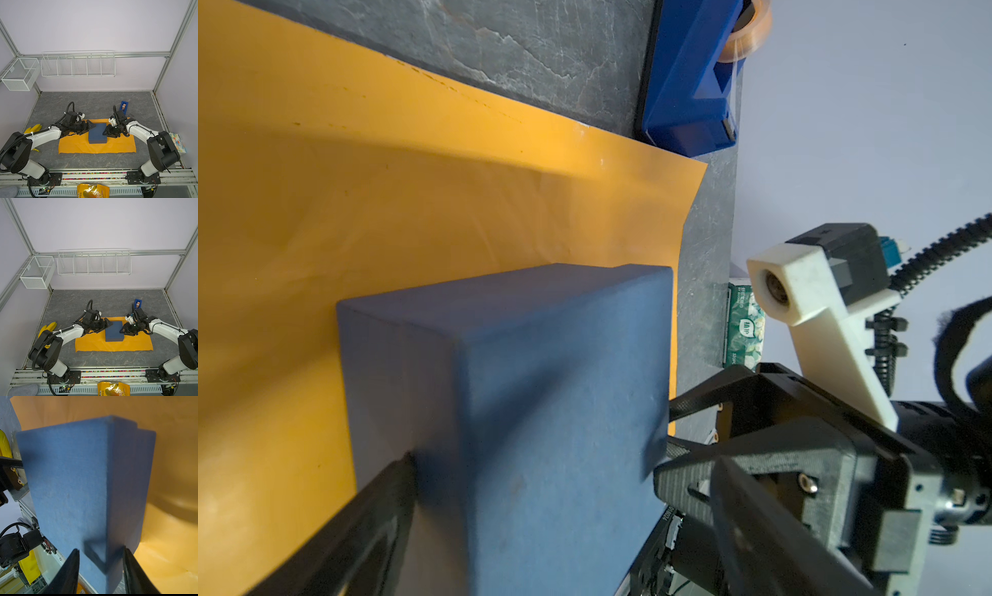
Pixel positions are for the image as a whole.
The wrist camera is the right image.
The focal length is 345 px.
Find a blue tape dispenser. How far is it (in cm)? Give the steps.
Pixel: (689, 74)
Endpoints: (648, 55), (739, 74)
Size in pixels = sqrt((739 - 648)^2 + (74 - 55)^2) = 93 px
Actual size ≈ 7.3 cm
Depth = focal length * actual size / size in pixels = 345 * 7.3 / 93 = 27.1 cm
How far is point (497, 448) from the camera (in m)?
0.088
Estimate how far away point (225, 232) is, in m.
0.101
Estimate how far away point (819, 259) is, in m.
0.151
